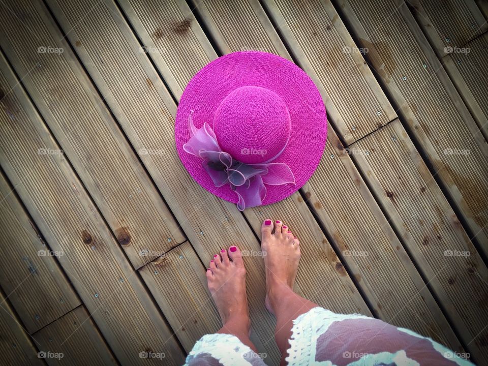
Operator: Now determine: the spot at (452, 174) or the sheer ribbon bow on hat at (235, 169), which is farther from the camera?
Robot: The spot at (452, 174)
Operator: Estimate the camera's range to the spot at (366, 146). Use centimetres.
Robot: Approx. 109.2 cm
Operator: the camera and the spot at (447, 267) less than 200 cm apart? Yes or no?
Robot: Yes
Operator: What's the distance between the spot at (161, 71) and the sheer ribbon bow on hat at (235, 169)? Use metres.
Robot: Approx. 0.375 m
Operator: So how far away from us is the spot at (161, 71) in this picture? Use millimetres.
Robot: Approx. 1074 mm
